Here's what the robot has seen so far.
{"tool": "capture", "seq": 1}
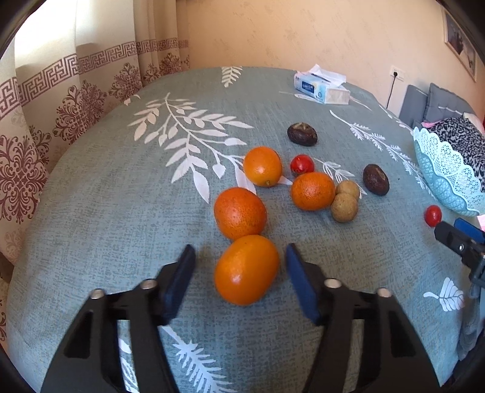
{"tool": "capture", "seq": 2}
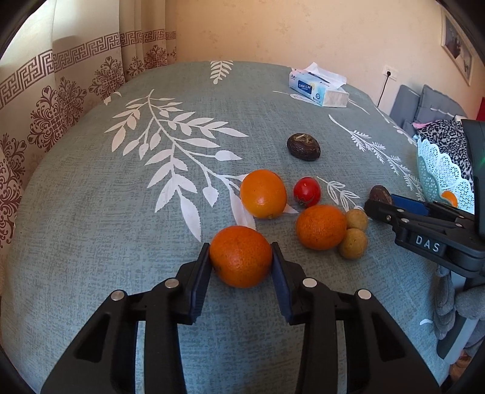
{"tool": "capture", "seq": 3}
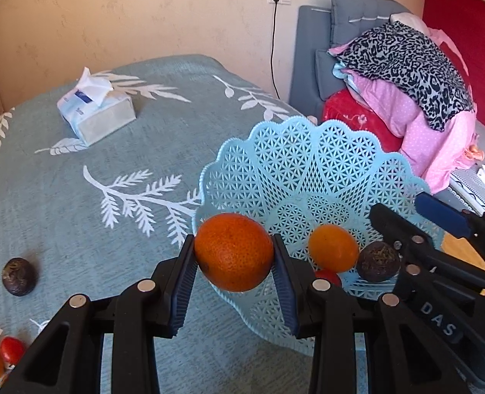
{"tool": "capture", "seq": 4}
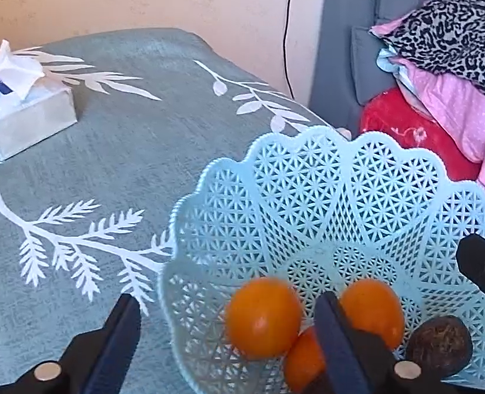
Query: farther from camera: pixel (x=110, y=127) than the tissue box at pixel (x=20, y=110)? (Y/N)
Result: Y
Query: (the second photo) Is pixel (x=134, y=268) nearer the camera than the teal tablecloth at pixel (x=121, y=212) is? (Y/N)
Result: Y
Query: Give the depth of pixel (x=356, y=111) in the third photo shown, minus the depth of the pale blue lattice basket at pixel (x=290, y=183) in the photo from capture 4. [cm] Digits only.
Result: 93.6
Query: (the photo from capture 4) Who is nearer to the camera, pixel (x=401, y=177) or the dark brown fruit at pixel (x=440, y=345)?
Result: dark brown fruit at pixel (x=440, y=345)
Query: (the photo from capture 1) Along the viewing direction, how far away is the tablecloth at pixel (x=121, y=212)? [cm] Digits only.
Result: 15.1
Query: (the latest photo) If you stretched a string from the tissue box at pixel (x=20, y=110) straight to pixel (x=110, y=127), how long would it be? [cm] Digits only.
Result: 9.0
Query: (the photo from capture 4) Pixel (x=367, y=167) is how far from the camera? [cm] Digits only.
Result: 24.6
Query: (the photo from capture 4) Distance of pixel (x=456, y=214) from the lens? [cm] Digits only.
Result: 21.8
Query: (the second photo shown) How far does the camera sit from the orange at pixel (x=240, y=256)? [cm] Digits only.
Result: 9.4
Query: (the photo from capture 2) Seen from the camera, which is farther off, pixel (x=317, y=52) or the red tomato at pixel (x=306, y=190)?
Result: pixel (x=317, y=52)
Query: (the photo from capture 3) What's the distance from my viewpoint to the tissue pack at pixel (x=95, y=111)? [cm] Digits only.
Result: 25.7
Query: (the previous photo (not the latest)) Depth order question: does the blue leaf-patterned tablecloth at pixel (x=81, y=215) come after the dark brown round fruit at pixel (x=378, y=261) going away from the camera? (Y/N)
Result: Y
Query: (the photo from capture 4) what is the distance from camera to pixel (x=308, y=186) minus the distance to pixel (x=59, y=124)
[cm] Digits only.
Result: -6.8
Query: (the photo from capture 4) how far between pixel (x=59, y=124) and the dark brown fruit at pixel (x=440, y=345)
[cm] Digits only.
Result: 35.4
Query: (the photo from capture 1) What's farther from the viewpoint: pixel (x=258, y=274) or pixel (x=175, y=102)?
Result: pixel (x=175, y=102)
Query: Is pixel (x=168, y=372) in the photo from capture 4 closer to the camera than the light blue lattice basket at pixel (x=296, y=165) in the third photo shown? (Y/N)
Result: Y
